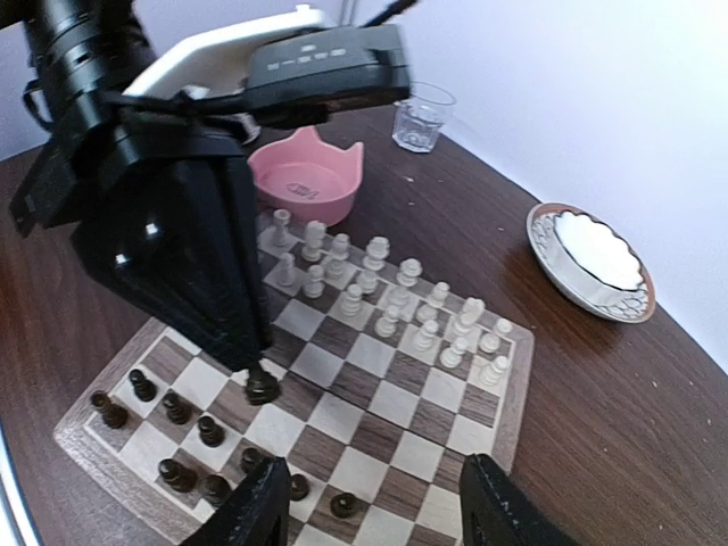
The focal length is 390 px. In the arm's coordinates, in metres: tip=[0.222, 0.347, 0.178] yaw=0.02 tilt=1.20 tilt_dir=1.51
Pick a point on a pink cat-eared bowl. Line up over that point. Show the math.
Pink cat-eared bowl: pixel (309, 176)
Spot straight below the gripper: (325, 530)
Gap right in the picture ≈ -0.046 m
Gap up in the picture ≈ 0.370 m
Picture right, in the arm's axes = (cos(yaw), sin(yaw)) = (cos(0.02), sin(0.02)) = (1.000, 0.020)
Picture up, in the arm's axes = (-sin(yaw), cos(yaw)) = (-0.020, 1.000)
Move = gap right × picture right + gap up × picture up = -0.046 × (1.000, 0.020) + 0.370 × (-0.020, 1.000) = (-0.053, 0.369) m
Goal = tip + move = (0.222, 0.347) + (-0.053, 0.369) = (0.169, 0.716) m
Length of the move = √((-0.053)² + 0.369²) = 0.373 m
Lined up to begin with (within 0.02 m)? 0.373 ≥ 0.02, so no
